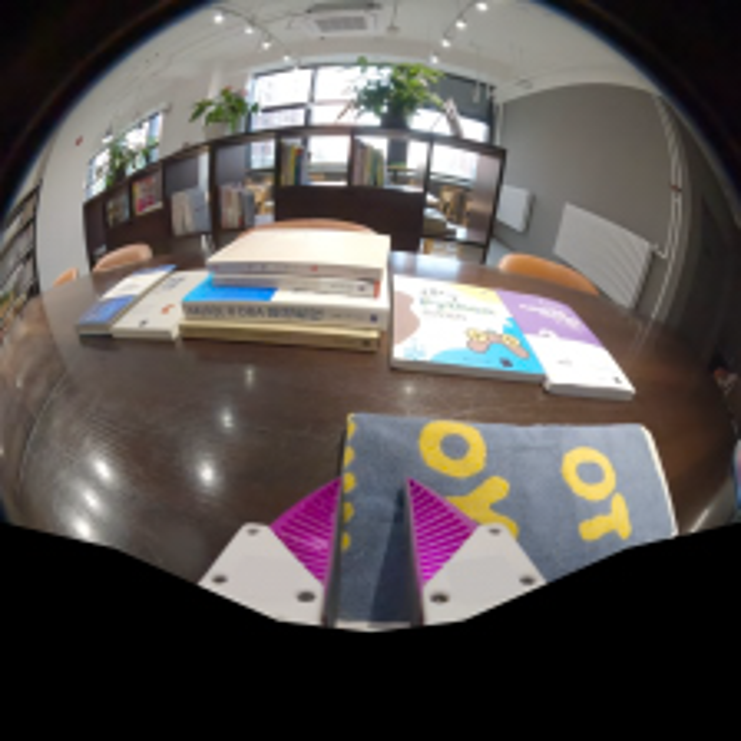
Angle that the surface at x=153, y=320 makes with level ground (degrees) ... 2 degrees
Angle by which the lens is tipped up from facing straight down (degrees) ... 50 degrees
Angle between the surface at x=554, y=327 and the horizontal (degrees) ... 0 degrees
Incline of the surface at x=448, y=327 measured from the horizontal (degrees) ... 1 degree
